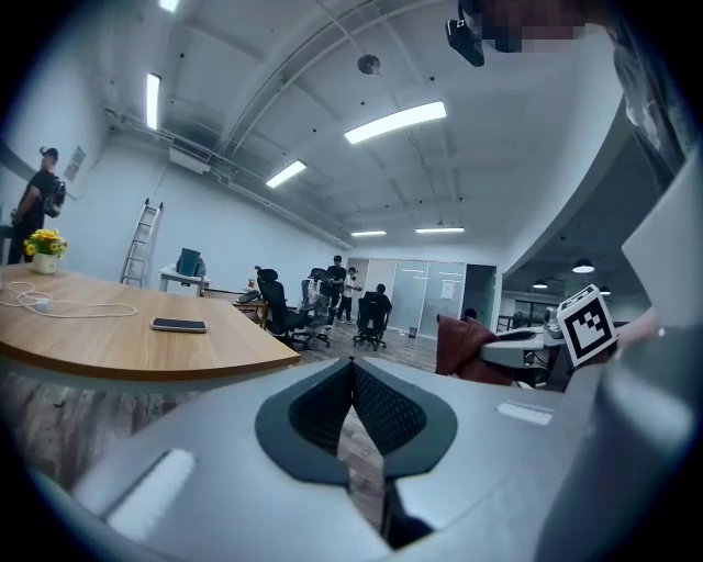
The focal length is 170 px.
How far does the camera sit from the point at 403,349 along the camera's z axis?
118.27 inches

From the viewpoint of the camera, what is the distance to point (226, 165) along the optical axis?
264.7cm

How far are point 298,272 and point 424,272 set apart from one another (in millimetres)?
3857

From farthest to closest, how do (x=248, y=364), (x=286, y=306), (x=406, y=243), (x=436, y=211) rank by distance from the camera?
(x=406, y=243), (x=436, y=211), (x=286, y=306), (x=248, y=364)

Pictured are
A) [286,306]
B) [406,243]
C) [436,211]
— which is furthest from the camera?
[406,243]

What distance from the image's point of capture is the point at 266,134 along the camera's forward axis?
2.413 meters

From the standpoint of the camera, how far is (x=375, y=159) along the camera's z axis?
2948 millimetres

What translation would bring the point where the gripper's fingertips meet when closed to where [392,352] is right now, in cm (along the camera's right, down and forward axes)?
(75.8, 127.6, 259.9)

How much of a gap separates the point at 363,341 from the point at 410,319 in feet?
7.282

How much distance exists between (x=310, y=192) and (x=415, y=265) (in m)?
3.889

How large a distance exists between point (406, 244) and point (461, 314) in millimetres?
2743

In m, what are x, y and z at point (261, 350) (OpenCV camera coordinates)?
(-0.238, 0.202, 0.402)

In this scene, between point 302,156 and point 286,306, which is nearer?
point 286,306

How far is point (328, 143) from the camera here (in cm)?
265.4

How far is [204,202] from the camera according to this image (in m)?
2.817

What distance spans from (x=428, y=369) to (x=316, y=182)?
15.609ft

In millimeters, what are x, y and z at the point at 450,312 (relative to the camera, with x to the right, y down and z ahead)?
(2840, 978, 4152)

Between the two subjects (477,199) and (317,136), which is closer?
(317,136)

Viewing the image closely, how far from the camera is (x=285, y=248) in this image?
4.586 m

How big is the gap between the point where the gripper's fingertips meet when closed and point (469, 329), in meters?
0.208

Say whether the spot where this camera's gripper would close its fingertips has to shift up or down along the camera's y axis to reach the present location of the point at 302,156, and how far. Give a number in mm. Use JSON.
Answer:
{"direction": "up", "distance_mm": 2686}

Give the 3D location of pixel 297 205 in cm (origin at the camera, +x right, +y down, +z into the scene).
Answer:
(-144.2, -199.6, 430.0)

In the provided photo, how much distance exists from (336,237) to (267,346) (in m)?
5.380

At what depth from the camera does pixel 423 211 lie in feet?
14.387

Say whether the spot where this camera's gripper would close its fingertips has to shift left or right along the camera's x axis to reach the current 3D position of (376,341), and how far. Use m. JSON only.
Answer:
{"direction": "right", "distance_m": 0.492}

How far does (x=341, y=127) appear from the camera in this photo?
226.8 centimetres

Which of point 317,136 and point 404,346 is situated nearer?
point 317,136
